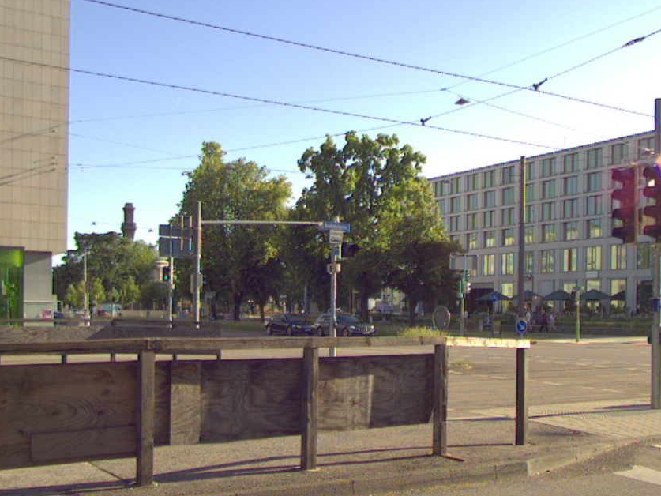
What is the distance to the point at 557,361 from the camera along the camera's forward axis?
68.2 feet

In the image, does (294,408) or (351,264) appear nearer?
(294,408)

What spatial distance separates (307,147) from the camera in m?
67.8

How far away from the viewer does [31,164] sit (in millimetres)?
38201

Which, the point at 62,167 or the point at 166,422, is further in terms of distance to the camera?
the point at 62,167

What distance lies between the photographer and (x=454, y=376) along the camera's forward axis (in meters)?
16.3

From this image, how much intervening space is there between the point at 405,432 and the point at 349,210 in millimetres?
58073

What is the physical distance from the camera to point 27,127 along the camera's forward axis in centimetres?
3824

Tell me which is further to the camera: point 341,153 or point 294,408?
point 341,153

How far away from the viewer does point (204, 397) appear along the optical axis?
19.7 ft

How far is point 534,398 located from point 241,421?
7.15 meters

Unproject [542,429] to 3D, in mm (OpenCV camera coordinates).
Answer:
(2462, 2035, 9045)

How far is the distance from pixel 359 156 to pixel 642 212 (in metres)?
55.4

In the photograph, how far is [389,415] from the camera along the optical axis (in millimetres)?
6984

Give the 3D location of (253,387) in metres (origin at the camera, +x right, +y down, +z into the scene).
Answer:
(-0.63, 1.08, 6.17)

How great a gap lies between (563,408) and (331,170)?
56561 millimetres

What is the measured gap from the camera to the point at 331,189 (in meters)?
65.7

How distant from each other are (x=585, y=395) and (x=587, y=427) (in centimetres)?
357

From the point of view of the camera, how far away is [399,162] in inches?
2666

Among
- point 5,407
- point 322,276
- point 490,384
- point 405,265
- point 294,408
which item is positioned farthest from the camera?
point 322,276

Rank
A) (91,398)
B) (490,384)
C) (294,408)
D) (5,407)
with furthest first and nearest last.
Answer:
(490,384) → (294,408) → (91,398) → (5,407)

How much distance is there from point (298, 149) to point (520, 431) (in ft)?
197

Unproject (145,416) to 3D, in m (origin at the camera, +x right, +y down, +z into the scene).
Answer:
(-1.38, 1.20, 5.67)
